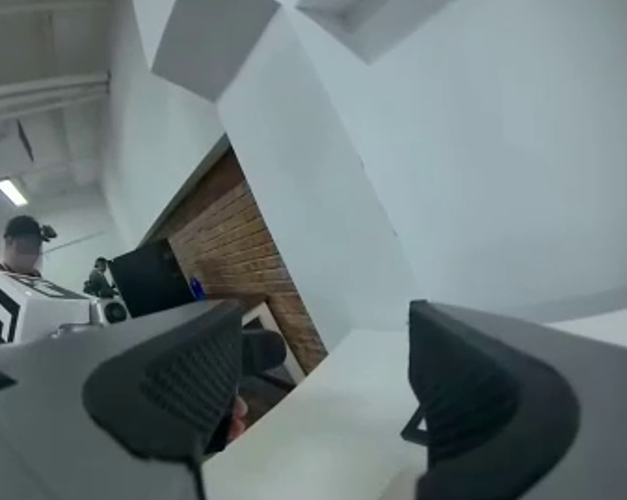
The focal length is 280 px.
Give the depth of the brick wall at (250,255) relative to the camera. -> 130.6 cm
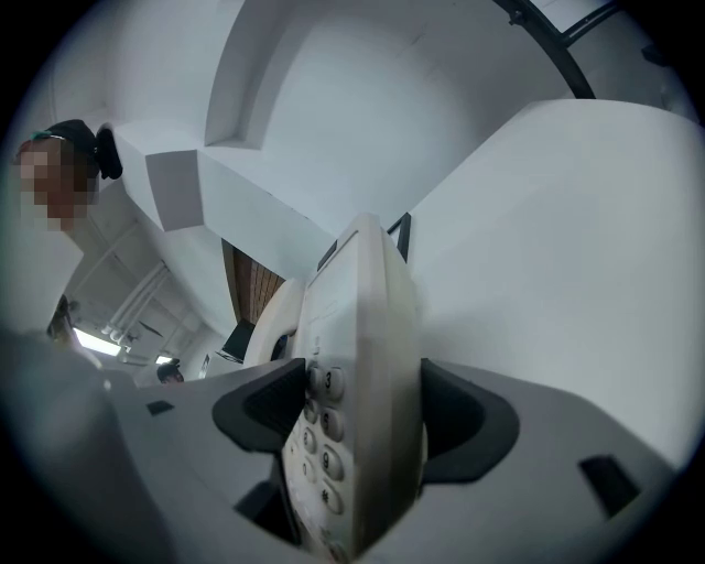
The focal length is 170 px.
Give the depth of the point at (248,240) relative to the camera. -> 59.3 cm
